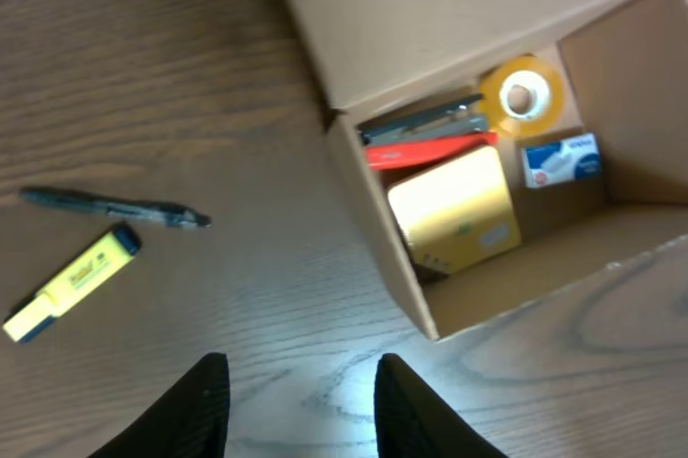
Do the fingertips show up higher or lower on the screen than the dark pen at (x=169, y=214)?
lower
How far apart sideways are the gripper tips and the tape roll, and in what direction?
right by 0.161 meters
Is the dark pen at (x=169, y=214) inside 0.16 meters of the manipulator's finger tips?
no
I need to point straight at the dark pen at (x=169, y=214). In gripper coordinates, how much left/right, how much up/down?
left by 0.095 meters; down by 0.054 meters
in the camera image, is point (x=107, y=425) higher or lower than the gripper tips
lower
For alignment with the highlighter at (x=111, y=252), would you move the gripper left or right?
left
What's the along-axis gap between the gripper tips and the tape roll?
approximately 0.231 meters
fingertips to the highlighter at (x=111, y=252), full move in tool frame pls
left by 0.136 meters; down by 0.077 meters; forward by 0.194 meters
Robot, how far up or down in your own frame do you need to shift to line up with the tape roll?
up by 0.012 meters
